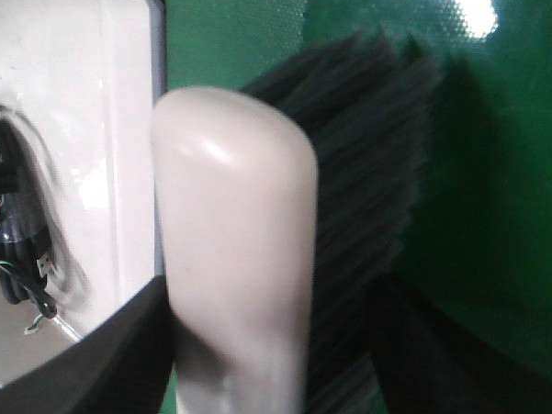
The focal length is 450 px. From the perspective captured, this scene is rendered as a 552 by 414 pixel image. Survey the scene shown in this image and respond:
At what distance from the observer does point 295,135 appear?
81 millimetres

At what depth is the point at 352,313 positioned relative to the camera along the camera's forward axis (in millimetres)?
129

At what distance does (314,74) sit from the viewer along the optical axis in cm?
11.4

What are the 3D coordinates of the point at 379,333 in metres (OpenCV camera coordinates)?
(0.025, 0.031, 0.111)

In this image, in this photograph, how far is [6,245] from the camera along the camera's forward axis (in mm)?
241

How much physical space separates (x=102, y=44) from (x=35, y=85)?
60 millimetres

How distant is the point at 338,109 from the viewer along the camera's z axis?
0.365ft

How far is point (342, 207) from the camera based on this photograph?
0.384 feet

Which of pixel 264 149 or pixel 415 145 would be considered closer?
pixel 264 149

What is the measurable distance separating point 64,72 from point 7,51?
0.046 m

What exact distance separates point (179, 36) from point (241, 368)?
0.111 m

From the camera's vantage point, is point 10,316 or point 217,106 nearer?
point 217,106

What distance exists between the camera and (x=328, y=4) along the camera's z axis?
0.391ft

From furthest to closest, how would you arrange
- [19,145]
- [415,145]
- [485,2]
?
[19,145]
[415,145]
[485,2]

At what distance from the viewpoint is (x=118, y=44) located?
17.0 cm

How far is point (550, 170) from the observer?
10.3cm

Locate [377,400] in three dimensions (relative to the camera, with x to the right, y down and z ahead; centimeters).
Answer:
(3.4, 6.5, 15.4)

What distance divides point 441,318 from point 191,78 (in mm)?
113

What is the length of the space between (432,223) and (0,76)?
223 mm

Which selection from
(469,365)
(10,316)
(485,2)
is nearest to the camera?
(469,365)

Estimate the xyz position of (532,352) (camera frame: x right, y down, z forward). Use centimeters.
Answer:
(6.6, 3.7, 11.9)

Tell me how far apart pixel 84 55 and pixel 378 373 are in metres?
0.163

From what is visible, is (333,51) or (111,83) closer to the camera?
(333,51)
